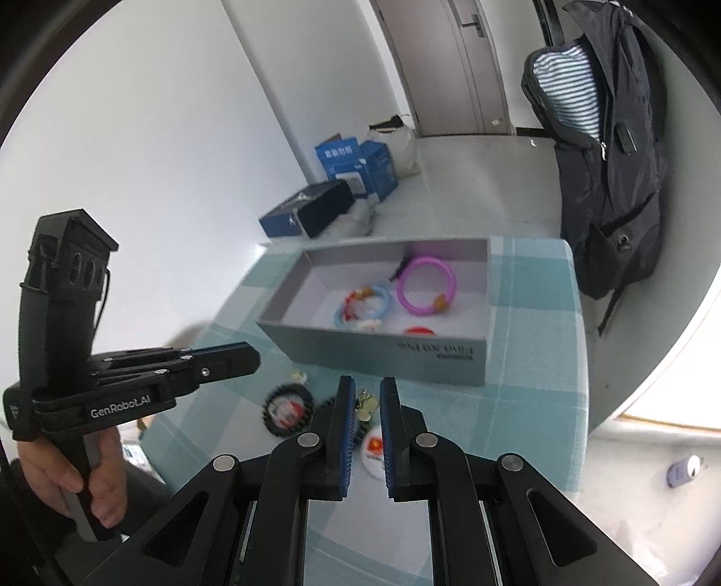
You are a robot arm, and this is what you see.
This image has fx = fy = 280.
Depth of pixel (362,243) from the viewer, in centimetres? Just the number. 24.4
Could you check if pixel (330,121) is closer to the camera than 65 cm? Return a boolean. false
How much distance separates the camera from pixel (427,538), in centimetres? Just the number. 12.9
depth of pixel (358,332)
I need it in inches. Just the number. 7.0
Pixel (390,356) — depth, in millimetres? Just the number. 188
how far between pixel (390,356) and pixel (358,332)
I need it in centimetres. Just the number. 3.0
